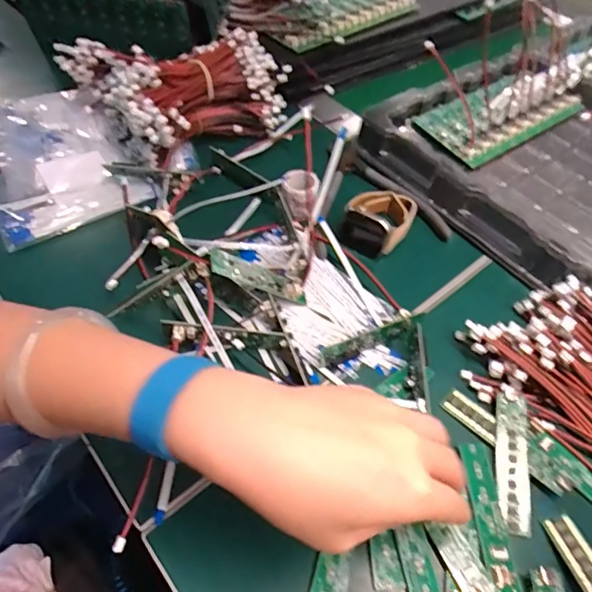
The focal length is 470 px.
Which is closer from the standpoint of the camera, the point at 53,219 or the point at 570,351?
the point at 570,351

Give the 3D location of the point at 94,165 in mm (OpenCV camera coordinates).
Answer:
(-177, -115, 412)

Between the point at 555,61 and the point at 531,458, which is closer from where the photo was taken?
the point at 531,458

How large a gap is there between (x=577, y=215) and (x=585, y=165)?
8.5 centimetres

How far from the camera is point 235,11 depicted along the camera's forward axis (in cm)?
46.3

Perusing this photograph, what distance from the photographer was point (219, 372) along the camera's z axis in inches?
8.18

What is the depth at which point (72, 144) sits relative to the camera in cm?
41.2

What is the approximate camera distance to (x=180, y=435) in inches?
7.27

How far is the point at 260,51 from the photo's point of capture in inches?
17.89

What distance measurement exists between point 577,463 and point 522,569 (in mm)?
78

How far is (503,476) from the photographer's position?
0.285 meters

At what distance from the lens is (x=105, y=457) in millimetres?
280

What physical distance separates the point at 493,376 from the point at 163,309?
0.245 meters

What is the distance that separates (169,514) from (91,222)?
24.0 centimetres

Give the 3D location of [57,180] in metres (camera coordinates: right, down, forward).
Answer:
(-0.207, -0.100, 0.406)

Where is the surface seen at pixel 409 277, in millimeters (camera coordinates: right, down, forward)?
(101, -16, 419)

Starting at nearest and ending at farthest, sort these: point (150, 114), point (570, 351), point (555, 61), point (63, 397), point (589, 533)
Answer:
point (63, 397) → point (589, 533) → point (570, 351) → point (150, 114) → point (555, 61)

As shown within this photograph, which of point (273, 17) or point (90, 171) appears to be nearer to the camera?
point (90, 171)

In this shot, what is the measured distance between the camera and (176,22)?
0.473 m

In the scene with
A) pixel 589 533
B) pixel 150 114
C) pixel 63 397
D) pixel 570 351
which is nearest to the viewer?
pixel 63 397

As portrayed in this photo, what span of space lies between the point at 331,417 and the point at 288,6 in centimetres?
49.6

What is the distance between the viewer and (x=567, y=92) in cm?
52.1

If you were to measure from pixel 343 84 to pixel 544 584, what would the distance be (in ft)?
1.523
